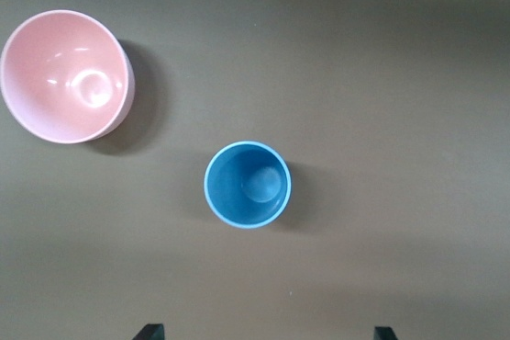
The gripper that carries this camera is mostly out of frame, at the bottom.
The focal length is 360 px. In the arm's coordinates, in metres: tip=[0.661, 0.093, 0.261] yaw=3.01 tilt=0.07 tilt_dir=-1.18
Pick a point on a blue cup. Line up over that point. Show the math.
Blue cup: at (248, 178)
Spot straight below the gripper: (292, 241)
Error right in the image ≈ -0.053 m
Error up in the image ≈ 0.078 m
Image right, in the arm's axes = (cos(yaw), sin(yaw)) = (cos(3.01), sin(3.01)) = (-0.991, 0.131)
Image up, in the arm's axes = (-sin(yaw), cos(yaw)) = (-0.131, -0.991)
Move = error right × image right + error up × image up = -0.053 × (-0.991, 0.131) + 0.078 × (-0.131, -0.991) = (0.042, -0.084) m
Goal = tip + move = (0.661, 0.093) + (0.042, -0.084) = (0.703, 0.009) m
Length of the move = √(0.042² + (-0.084)²) = 0.094 m
Lined up before the move (within 0.02 m)? 0.094 ≥ 0.02, so no
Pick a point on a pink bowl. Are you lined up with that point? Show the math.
Pink bowl: at (66, 71)
Spot straight below the gripper: (292, 241)
Error right in the image ≈ -0.257 m
Error up in the image ≈ 0.205 m
Image right, in the arm's axes = (cos(yaw), sin(yaw)) = (cos(3.01), sin(3.01)) = (-0.991, 0.131)
Image up, in the arm's axes = (-sin(yaw), cos(yaw)) = (-0.131, -0.991)
Move = error right × image right + error up × image up = -0.257 × (-0.991, 0.131) + 0.205 × (-0.131, -0.991) = (0.228, -0.237) m
Goal = tip + move = (0.661, 0.093) + (0.228, -0.237) = (0.889, -0.144) m
Length of the move = √(0.228² + (-0.237)²) = 0.329 m
Lined up (within 0.02 m)? 0.329 ≥ 0.02, so no
